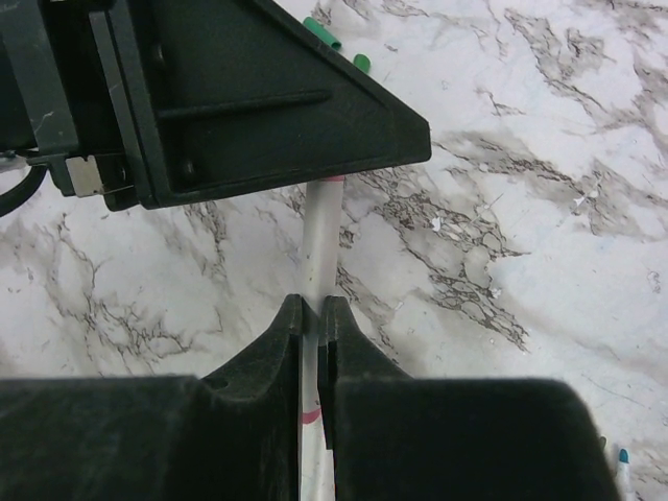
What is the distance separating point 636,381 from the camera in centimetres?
22.9

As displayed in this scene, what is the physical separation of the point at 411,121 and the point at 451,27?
7.75 inches

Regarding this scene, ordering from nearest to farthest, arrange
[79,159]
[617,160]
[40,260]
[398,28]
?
1. [79,159]
2. [617,160]
3. [398,28]
4. [40,260]

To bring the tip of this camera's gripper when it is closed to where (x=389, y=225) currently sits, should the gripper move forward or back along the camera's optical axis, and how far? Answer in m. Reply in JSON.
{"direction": "forward", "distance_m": 0.117}

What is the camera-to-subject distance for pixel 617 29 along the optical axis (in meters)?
0.26

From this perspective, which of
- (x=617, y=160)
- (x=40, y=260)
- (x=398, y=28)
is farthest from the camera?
(x=40, y=260)

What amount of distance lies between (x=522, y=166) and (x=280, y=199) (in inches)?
6.23

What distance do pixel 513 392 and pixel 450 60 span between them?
0.28 meters

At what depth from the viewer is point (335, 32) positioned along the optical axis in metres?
0.29

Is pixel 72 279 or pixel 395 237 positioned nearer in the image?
pixel 395 237

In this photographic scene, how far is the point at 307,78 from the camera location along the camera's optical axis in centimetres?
11.8

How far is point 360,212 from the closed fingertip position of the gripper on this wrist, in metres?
0.13

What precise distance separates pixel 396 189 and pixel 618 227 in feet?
0.44

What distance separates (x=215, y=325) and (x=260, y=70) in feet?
0.66

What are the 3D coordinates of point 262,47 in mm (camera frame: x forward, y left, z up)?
(114, 21, 57)

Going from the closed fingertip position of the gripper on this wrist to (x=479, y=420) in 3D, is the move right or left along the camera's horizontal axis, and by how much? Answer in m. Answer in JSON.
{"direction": "right", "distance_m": 0.018}

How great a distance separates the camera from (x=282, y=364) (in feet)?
0.28

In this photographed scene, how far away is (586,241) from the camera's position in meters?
0.24

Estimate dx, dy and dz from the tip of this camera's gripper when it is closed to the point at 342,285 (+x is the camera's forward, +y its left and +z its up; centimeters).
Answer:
(11.7, -1.1, -0.3)

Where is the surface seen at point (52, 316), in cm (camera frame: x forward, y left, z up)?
(30.2, 21.1, -4.8)

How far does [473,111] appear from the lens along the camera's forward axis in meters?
0.27

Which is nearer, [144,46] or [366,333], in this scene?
[144,46]

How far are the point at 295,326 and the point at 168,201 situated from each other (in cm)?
4.8

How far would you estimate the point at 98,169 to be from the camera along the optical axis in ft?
0.32

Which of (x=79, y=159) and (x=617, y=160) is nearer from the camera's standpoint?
(x=79, y=159)

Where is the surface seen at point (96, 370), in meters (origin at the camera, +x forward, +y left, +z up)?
(0.290, 0.171, -0.084)

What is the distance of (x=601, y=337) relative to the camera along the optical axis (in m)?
0.23
